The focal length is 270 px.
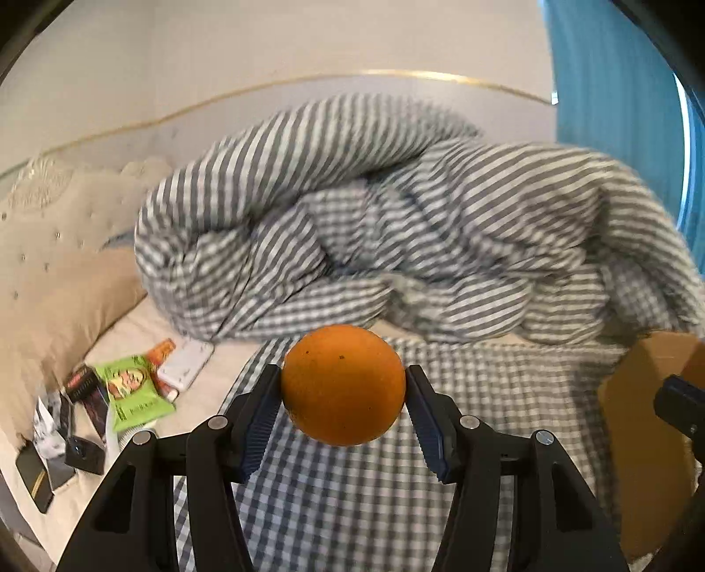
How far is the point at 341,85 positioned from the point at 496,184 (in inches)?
39.27

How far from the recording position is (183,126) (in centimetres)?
104.8

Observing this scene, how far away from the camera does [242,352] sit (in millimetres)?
436

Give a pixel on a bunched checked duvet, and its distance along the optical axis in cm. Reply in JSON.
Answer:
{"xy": [397, 238], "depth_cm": 39.7}

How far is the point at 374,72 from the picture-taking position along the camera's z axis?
0.84 metres

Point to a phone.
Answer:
(33,478)

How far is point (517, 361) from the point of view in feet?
1.19

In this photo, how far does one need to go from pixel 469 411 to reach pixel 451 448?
299 millimetres

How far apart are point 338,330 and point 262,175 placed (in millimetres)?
262

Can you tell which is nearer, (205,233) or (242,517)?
(242,517)

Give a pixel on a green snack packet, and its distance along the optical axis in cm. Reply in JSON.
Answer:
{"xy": [135, 392], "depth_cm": 30.0}

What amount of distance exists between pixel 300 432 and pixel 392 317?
0.800ft

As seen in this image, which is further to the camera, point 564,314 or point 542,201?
point 564,314

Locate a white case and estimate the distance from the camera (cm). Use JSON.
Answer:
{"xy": [185, 363], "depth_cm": 39.0}

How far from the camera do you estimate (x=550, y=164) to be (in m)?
0.25

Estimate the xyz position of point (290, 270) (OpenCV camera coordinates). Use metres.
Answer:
(-0.082, -0.048, 0.422)

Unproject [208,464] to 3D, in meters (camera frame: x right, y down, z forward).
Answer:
(-0.035, 0.043, 0.056)

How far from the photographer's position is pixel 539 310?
1.256 ft

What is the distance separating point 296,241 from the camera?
1.318ft

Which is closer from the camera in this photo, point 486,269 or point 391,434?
point 391,434

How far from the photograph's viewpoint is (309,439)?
12.05 inches

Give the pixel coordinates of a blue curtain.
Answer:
(617,66)
